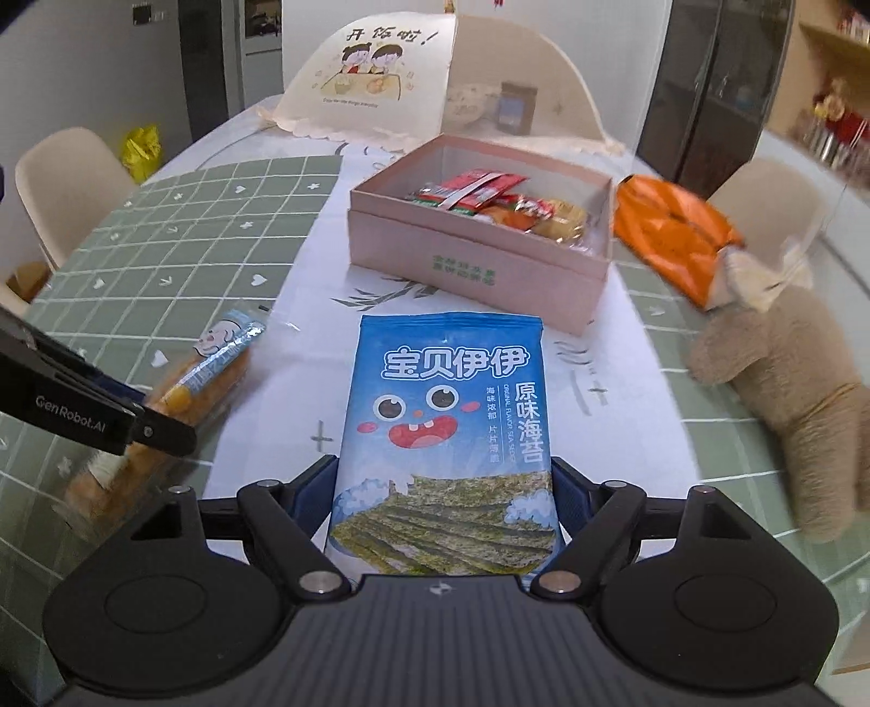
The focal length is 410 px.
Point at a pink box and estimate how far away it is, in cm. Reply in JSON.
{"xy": [505, 268], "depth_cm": 26.3}
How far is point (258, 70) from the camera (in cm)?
274.8
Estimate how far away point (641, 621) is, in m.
0.044
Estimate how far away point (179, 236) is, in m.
0.339
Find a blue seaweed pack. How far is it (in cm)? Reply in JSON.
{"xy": [445, 487], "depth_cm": 11.7}
